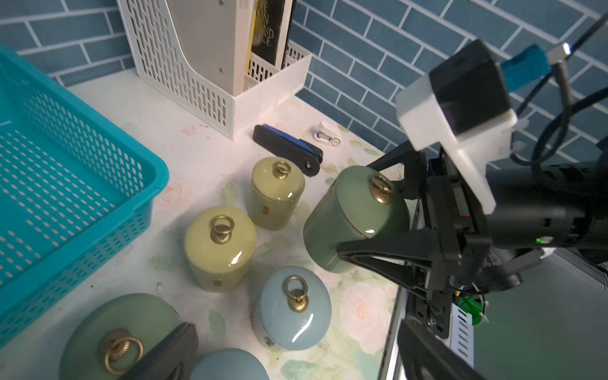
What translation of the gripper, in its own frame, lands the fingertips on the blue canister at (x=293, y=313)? left by 0.4 centimeters, down by 10.2 centimeters, forward by 8.3 centimeters
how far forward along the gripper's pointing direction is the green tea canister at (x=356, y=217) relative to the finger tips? approx. 9.4 centimeters
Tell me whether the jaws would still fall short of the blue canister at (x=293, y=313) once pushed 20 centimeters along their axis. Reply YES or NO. NO
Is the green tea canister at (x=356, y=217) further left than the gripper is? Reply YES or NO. NO
